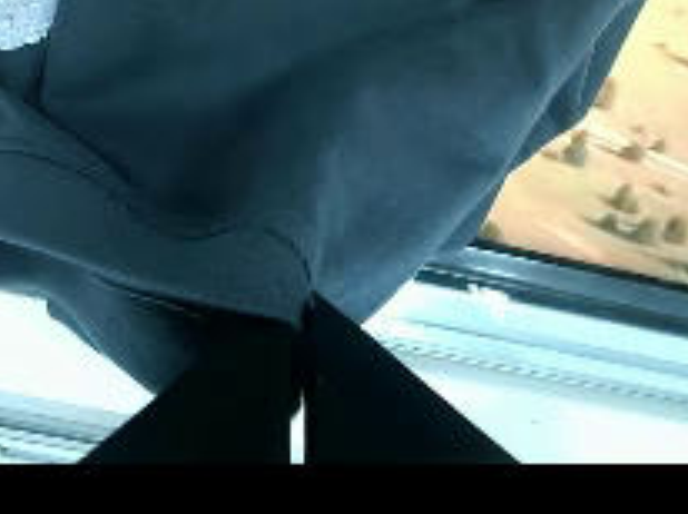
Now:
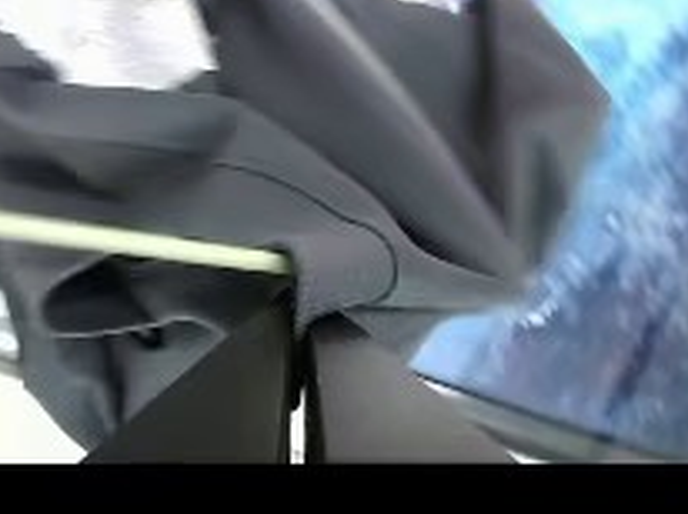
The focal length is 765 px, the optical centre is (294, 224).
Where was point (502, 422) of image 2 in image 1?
[620, 298]
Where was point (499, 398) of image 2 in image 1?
[615, 272]
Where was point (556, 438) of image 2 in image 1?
out of view
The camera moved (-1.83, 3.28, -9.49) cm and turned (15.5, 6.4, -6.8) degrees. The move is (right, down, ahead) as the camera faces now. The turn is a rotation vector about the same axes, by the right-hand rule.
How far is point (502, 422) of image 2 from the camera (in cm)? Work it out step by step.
Same point in image 1: (620, 298)
Lens distortion: small
With the camera's turn undone = (620, 298) rotated by (-15.5, -6.4, 6.8) degrees = (518, 545)
Shift in y = 545 - 422 = 123 px
Pixels from centre = 545 - 224 = 321 px
Depth = (focal length * move down - pixels from centre * move ahead) / shift = (765 * 3.28 - 321 * (-9.49)) / 123 = (2509.2 - (-3046.29)) / 123 = 5555.49 / 123 = 45.2 cm
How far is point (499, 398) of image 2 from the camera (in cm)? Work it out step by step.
Same point in image 1: (615, 272)
Lens distortion: small
With the camera's turn undone = (615, 272) rotated by (-15.5, -6.4, 6.8) degrees = (514, 517)
Shift in y = 517 - 398 = 119 px
Pixels from centre = 517 - 224 = 293 px
Depth = (focal length * move down - pixels from centre * move ahead) / shift = (765 * 3.28 - 293 * (-9.49)) / 119 = (2509.2 - (-2780.57)) / 119 = 5289.77 / 119 = 44.5 cm
